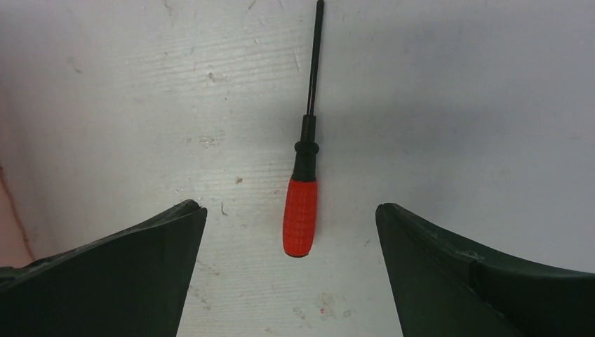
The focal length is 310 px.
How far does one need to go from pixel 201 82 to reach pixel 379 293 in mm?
208

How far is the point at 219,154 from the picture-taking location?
0.216 meters

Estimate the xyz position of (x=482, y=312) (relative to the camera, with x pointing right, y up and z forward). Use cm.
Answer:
(4.1, -3.2, 6.6)

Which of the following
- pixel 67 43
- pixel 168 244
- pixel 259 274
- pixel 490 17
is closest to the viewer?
pixel 168 244

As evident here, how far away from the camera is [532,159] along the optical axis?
0.657ft

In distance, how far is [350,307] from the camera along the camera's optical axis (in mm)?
251

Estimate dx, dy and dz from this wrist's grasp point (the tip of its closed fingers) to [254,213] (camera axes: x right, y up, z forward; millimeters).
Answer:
(-28, -16, 80)

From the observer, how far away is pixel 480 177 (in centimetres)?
20.7

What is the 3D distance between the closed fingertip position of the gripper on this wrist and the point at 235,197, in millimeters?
88

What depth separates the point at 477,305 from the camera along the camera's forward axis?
68 millimetres

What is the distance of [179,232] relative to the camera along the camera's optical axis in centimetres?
11.8

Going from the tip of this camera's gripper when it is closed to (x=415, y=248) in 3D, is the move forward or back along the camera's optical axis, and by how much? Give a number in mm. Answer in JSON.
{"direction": "back", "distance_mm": 48}

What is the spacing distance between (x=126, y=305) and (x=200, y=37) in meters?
0.163

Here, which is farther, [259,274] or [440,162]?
[259,274]

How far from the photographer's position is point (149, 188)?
230mm

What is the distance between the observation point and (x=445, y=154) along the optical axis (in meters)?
0.204

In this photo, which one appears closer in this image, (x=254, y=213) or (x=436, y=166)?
(x=436, y=166)

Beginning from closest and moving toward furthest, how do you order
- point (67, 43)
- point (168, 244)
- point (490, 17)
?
point (168, 244) → point (490, 17) → point (67, 43)

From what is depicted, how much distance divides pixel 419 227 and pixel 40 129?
26.2 cm

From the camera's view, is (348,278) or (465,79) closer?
(465,79)

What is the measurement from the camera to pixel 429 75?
0.618 feet

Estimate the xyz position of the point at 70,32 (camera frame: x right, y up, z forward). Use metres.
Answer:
(-0.147, 0.088, 0.196)

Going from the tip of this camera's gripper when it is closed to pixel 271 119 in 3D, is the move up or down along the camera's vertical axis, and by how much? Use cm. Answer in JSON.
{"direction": "up", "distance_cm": 5.1}

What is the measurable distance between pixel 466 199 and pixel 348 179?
8.4 centimetres

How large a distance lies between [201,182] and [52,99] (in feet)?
0.391

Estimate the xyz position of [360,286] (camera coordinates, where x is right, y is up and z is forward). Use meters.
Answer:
(0.053, -0.095, 0.243)

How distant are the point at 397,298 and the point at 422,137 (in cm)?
11.6
